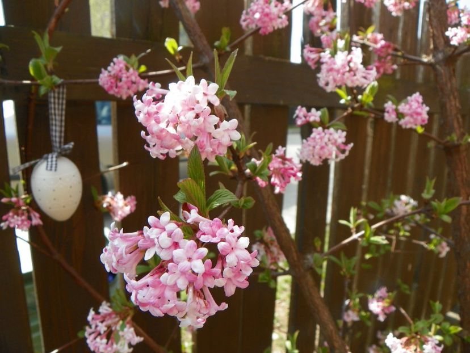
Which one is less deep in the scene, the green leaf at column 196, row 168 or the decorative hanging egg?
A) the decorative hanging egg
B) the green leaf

B) the green leaf

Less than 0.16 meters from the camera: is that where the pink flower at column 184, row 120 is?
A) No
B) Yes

A) No

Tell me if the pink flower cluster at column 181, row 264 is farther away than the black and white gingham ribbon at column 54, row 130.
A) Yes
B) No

B) No

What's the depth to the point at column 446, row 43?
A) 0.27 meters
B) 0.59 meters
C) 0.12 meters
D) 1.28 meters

B) 0.59 meters

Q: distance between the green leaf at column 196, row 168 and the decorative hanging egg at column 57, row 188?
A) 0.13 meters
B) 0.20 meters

B) 0.20 meters

